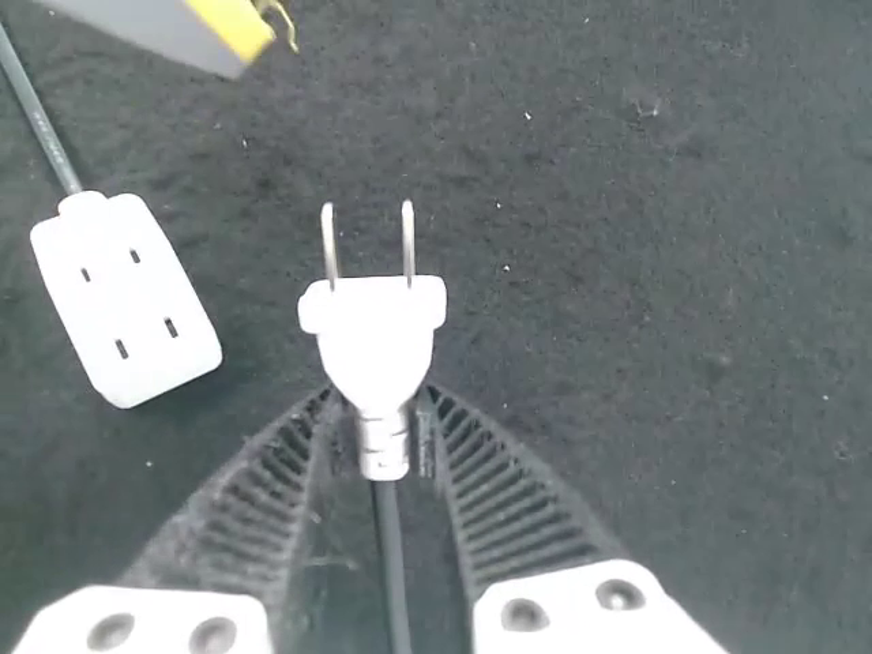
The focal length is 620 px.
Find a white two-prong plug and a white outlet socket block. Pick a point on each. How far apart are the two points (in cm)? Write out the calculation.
White two-prong plug: at (371, 320), depth ≈ 10.9 cm
White outlet socket block: at (124, 314), depth ≈ 15.2 cm
Offset across the image ≈ 6.4 cm
Depth offset = 15.2 - 10.9 = 4.3 cm
Distance = sqrt(offset across the image^2 + depth offset^2) = sqrt(6.4^2 + 4.3^2) = 7.7 cm
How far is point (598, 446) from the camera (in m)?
0.193
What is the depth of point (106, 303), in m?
0.152
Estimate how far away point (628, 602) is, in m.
0.077
